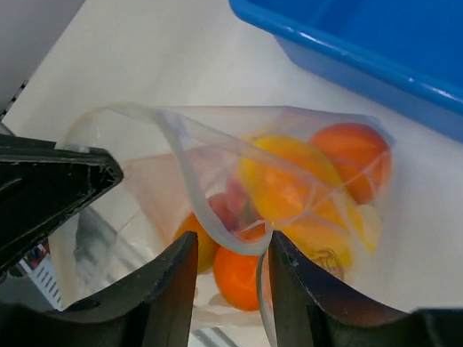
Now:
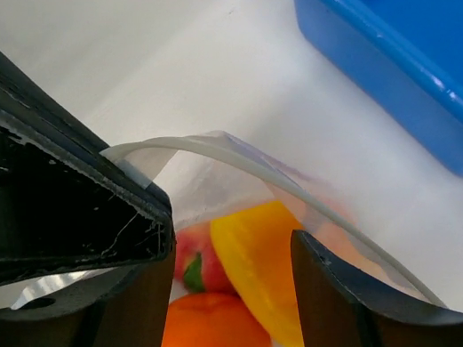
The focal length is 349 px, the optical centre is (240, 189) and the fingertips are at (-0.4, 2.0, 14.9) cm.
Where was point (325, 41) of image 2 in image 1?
[314, 66]
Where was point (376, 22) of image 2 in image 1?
[340, 45]
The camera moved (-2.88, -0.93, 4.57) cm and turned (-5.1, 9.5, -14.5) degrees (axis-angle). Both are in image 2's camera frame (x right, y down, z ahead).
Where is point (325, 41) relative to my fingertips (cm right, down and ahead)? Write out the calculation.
Match in image 1: (314, 66)
Lens distortion: small
Without the rotation = (314, 66) rotated by (5.1, -9.5, 14.5) degrees = (289, 50)
Parallax in x = 289 - 325 = -36 px
Pixels from centre = 289 - 240 = 49 px
Depth = (focal length × move right - pixels from centre × move ahead) / parallax = (349 × (-2.88) - 49 × 4.57) / (-36) = (-1005.12 - 223.93) / (-36) = -1229.05 / (-36) = 34.1 cm
Right of the camera = (x - centre x) × depth / focal length = (325 - 240) × 34.1 / 349 = 8.3 cm
Down from the camera = (y - centre y) × depth / focal length = (41 - 189) × 34.1 / 349 = -14.5 cm
From the fingertips = (right, down, depth) - fingertips = (8.3, -14.5, 34.1) - (-0.4, 2.0, 14.9) = (8.7, -16.5, 19.2) cm
Between the fingers? no
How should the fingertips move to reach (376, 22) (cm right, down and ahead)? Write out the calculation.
Match in image 1: (340, 45)
Lens distortion: small
Without the rotation = (340, 45) rotated by (5.1, -9.5, 14.5) degrees = (319, 37)
Parallax in x = 319 - 376 = -57 px
Pixels from centre = 319 - 240 = 79 px
Depth = (focal length × move right - pixels from centre × move ahead) / parallax = (349 × (-2.88) - 79 × 4.57) / (-57) = (-1005.12 - 361.03) / (-57) = -1366.15 / (-57) = 24.0 cm
Right of the camera = (x - centre x) × depth / focal length = (376 - 240) × 24.0 / 349 = 9.4 cm
Down from the camera = (y - centre y) × depth / focal length = (22 - 189) × 24.0 / 349 = -11.5 cm
From the fingertips = (right, down, depth) - fingertips = (9.4, -11.5, 24.0) - (-0.4, 2.0, 14.9) = (9.8, -13.5, 9.1) cm
Between the fingers? no
